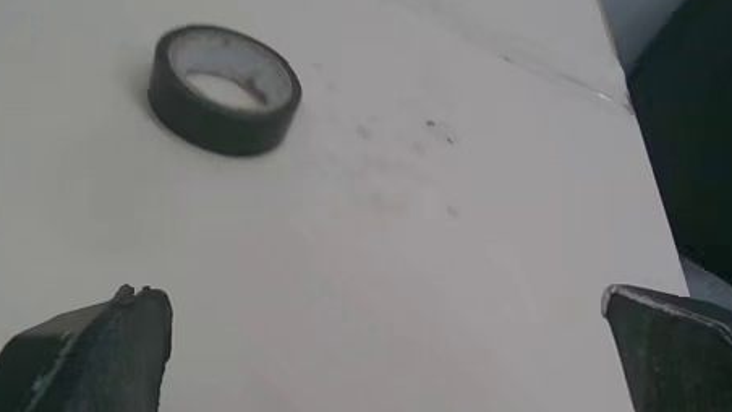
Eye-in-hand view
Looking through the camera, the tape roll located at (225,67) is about 24.2cm away.
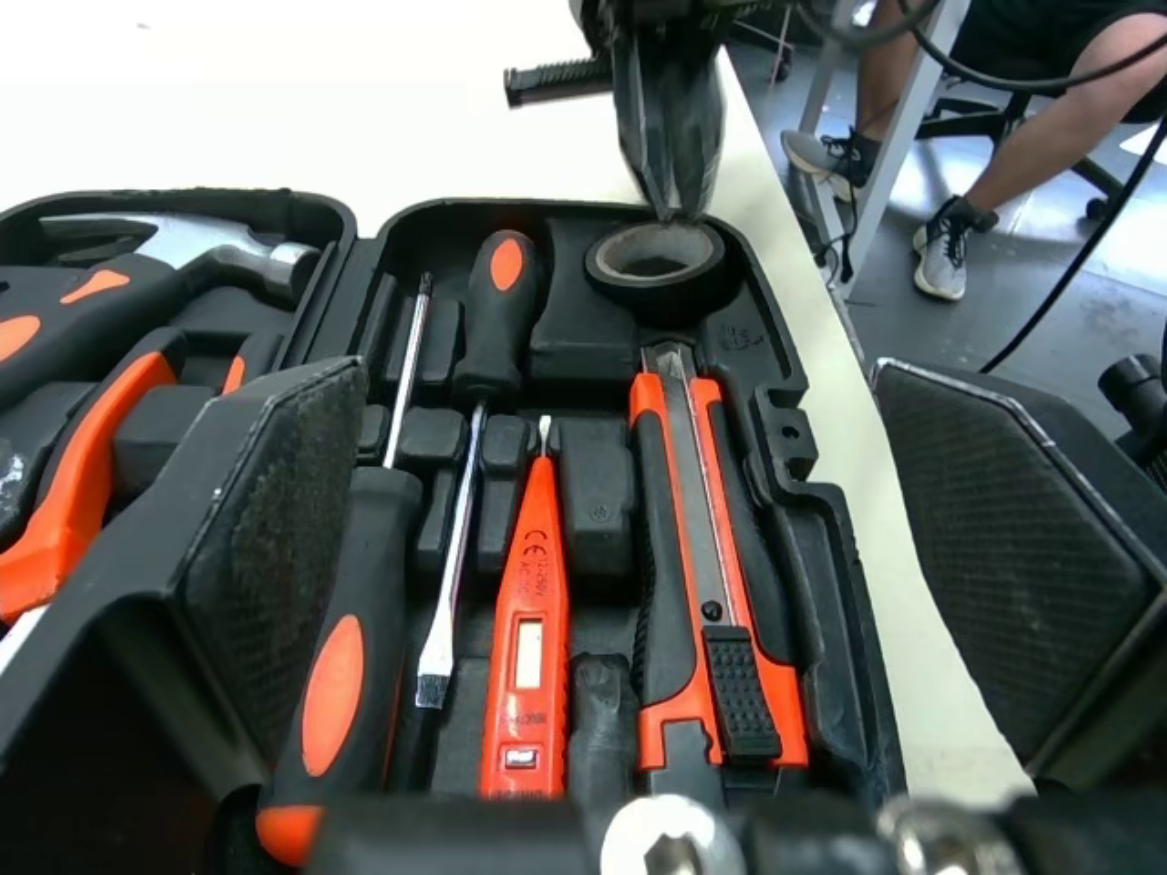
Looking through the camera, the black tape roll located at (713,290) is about 25.7cm away.
